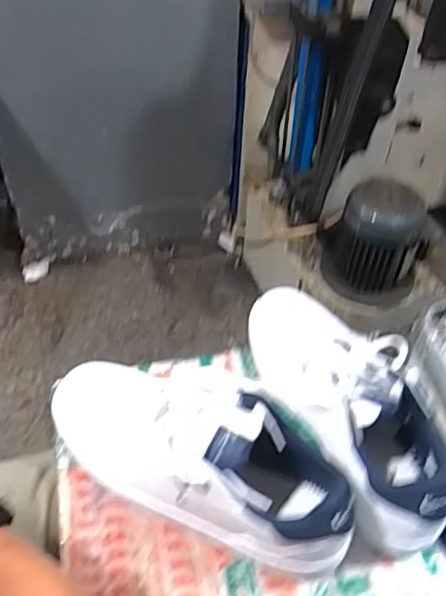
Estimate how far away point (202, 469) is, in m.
0.44
